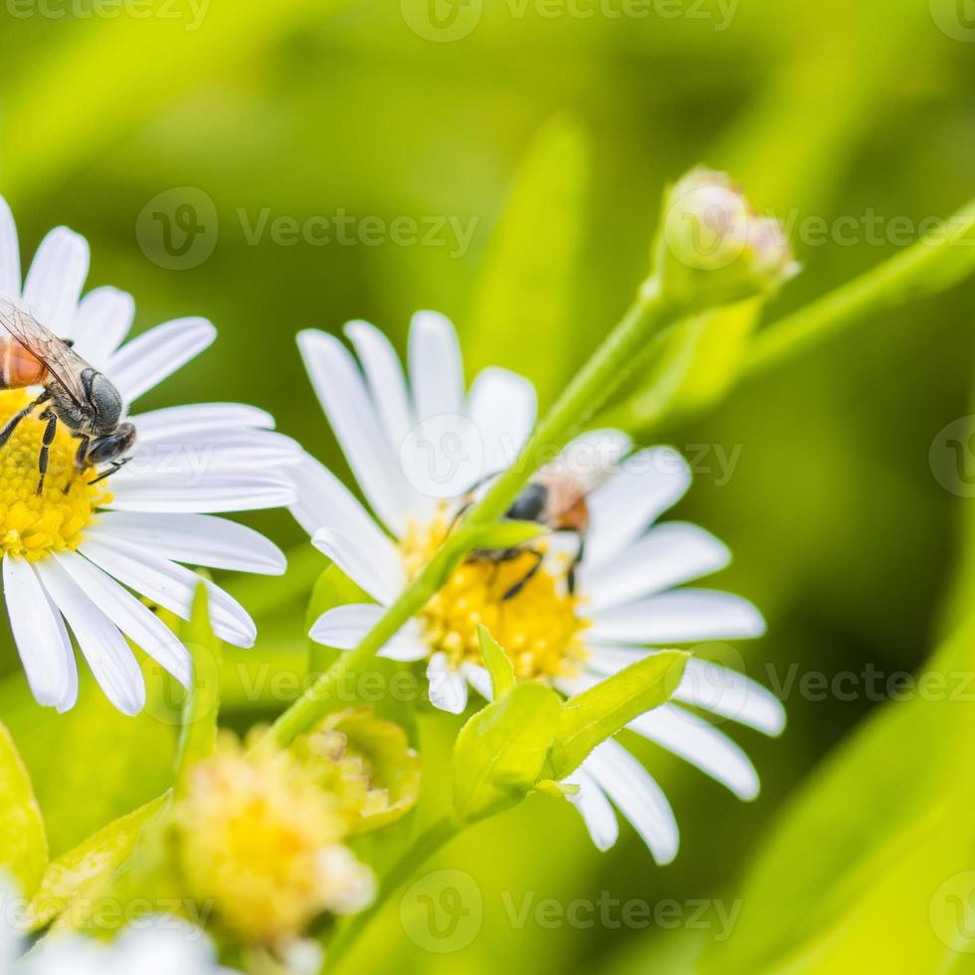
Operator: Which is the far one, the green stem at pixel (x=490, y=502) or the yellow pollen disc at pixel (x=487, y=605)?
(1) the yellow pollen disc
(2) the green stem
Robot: 1
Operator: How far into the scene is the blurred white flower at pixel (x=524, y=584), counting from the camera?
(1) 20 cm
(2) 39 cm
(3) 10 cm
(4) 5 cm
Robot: 3
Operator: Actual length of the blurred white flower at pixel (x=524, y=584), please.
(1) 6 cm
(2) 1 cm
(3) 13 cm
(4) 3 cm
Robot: 4
